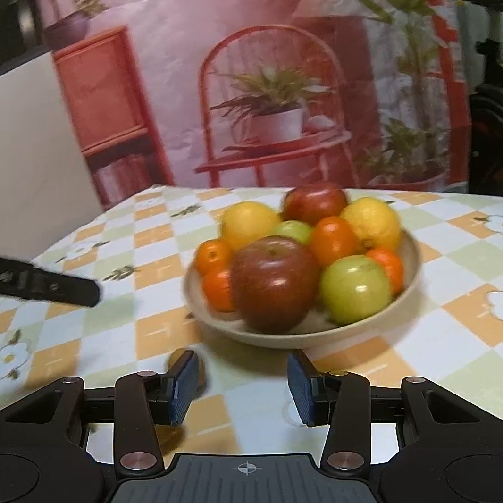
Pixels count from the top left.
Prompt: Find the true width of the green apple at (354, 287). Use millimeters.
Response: 42 millimeters

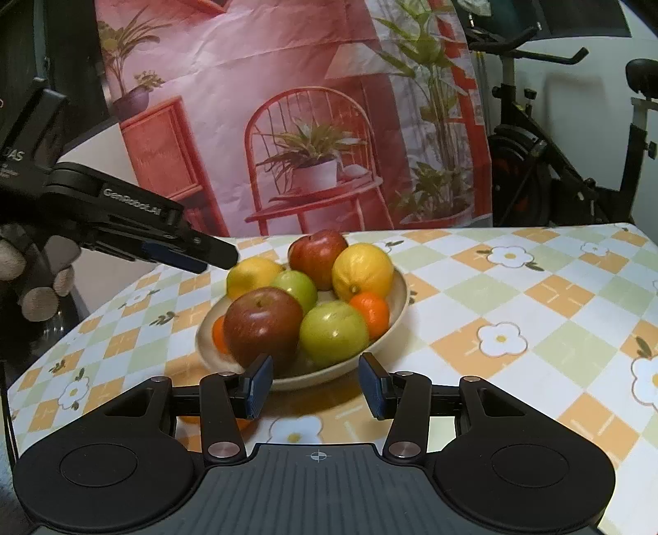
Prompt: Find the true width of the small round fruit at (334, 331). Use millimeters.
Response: 44 millimeters

